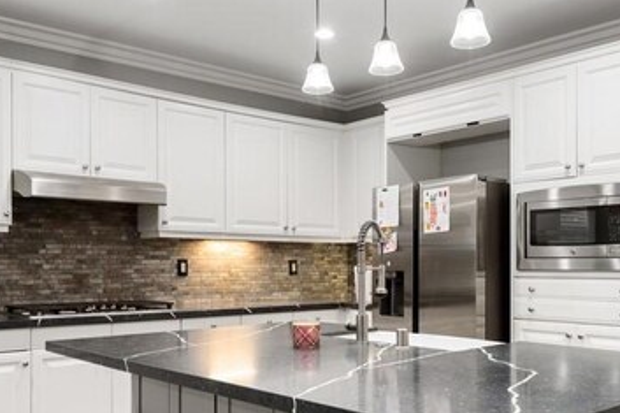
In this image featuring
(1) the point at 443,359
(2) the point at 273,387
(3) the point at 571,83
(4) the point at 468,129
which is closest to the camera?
(2) the point at 273,387

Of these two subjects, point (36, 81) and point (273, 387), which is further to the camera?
point (36, 81)

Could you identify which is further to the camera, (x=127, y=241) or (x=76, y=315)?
(x=127, y=241)

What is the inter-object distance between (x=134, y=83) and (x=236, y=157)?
85 centimetres

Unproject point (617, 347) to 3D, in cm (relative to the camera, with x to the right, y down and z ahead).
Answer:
(161, 73, 345)

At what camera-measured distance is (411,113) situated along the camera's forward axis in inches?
187

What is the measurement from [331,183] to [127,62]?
1766 millimetres

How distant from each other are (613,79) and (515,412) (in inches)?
110

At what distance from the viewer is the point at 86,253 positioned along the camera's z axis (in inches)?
180

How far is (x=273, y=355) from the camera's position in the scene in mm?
2140

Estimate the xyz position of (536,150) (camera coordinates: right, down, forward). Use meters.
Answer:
(1.30, -0.32, 3.91)

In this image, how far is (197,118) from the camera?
4827 mm

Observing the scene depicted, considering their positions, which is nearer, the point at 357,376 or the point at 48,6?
the point at 357,376

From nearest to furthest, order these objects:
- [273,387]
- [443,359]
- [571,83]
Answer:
[273,387], [443,359], [571,83]

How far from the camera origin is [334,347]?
2.35 metres

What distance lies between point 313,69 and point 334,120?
10.8 ft

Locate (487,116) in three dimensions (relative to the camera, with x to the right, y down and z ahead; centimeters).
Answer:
(109, -55, 422)

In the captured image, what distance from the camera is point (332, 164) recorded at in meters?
5.57

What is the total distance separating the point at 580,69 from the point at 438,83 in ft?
5.25

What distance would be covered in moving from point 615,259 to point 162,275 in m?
3.00

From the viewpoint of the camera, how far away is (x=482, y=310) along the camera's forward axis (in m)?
3.92

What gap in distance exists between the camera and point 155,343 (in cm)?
245

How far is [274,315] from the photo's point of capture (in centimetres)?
475
